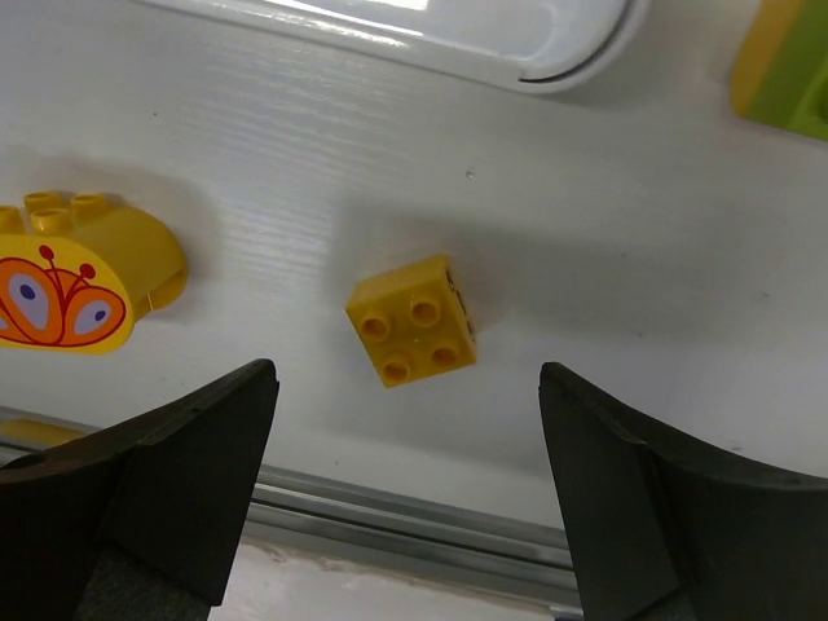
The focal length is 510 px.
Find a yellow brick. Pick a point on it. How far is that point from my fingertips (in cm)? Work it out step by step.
Where the fingertips would meet: at (405, 372), depth ≈ 14.9 cm
Yellow brick: at (412, 322), depth ≈ 15.1 cm
Forward = object depth − fingertip depth = 15.1 − 14.9 = 0.2 cm
Right of the fingertips ≈ 0.2 cm
Down from the fingertips ≈ -1.4 cm
Distance = √(forward² + right² + down²) = √(0.2² + 0.2² + (-1.4)²) = 1.4 cm
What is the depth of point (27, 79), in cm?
14.7
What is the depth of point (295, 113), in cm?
14.4
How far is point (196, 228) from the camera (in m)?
0.164
